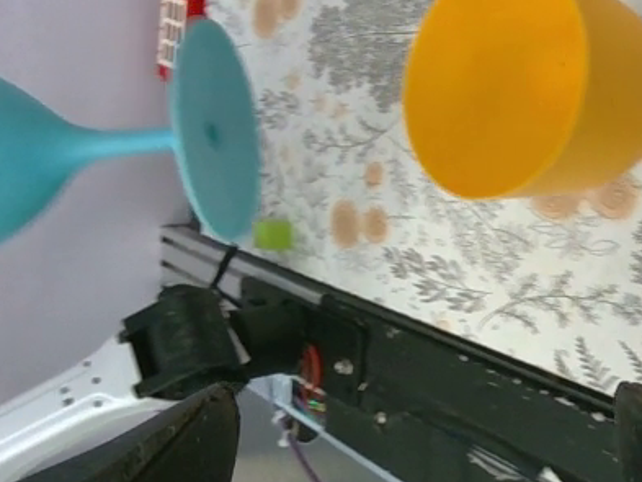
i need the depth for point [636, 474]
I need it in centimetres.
12 centimetres
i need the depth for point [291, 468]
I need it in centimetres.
69 centimetres
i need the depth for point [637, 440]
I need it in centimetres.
12 centimetres
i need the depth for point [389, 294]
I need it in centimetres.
55 centimetres
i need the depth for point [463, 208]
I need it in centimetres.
48 centimetres
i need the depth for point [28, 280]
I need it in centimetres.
83 centimetres
